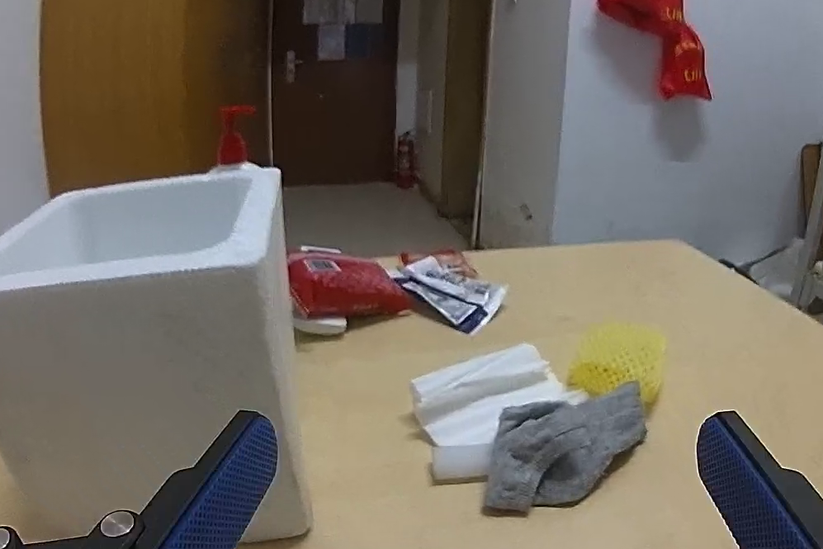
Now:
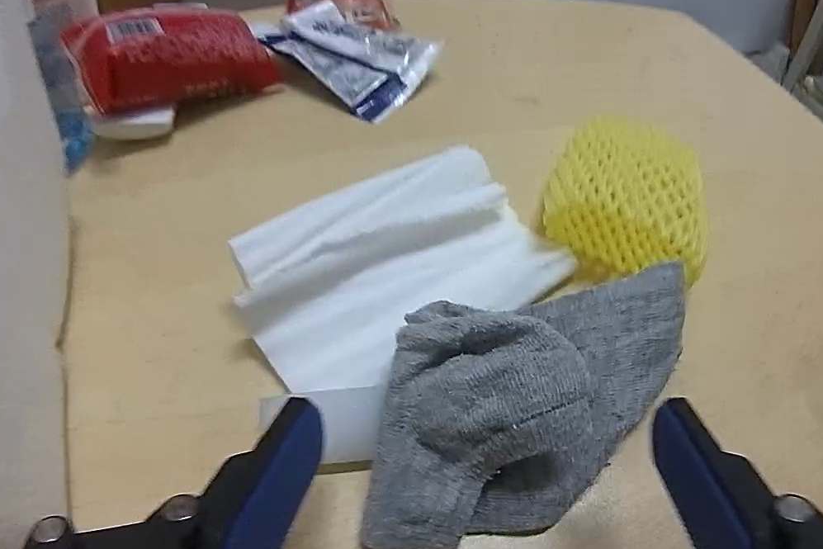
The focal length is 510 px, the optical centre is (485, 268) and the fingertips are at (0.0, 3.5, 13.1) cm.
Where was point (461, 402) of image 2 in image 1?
[530, 433]
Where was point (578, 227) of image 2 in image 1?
[588, 376]
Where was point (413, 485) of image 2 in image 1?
[509, 473]
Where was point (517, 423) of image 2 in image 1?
[555, 436]
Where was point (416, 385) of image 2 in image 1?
[509, 434]
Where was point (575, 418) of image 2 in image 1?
[583, 437]
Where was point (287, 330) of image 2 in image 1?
[441, 424]
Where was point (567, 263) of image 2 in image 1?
[582, 396]
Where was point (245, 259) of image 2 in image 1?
[420, 388]
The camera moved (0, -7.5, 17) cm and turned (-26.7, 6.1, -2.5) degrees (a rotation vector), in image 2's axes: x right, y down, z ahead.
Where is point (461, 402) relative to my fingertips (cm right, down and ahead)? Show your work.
In image 1: (530, 433)
Lens distortion: small
With the camera's turn undone = (530, 433) rotated by (26.7, -6.1, 2.5) degrees = (472, 190)
Parallax in y = 190 - 402 = -212 px
Pixels from centre = 190 - 268 = -78 px
Depth = (focal length · move down - pixels from centre · move ahead) / parallax = (510 · (-7.5) - (-78) · 17) / (-212) = (-3825 - (-1326)) / (-212) = -2499 / (-212) = 11.8 cm
Right of the camera = (x - centre x) · depth / focal length = (461 - 485) · 11.8 / 510 = -0.6 cm
Down from the camera = (y - centre y) · depth / focal length = (402 - 268) · 11.8 / 510 = 3.1 cm
Offset = (right, down, depth) - fingertips = (-0.6, 3.1, 11.8) - (0.0, 3.5, 13.1) = (-0.6, -0.4, -1.3) cm
If I closed now, would that point be between the fingertips? yes
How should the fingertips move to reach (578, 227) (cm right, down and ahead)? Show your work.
In image 1: (588, 376)
Lens distortion: too large to triangulate
Depth by eye ≈ 19.0 cm
Right of the camera = (x - centre x) · depth / focal length = (578 - 485) · 19.0 / 510 = 3.5 cm
Down from the camera = (y - centre y) · depth / focal length = (227 - 268) · 19.0 / 510 = -1.5 cm
Offset = (right, down, depth) - fingertips = (3.5, -1.5, 19.0) - (0.0, 3.5, 13.1) = (3.5, -5.0, 5.9) cm
If I closed now, would that point be between the fingertips? no
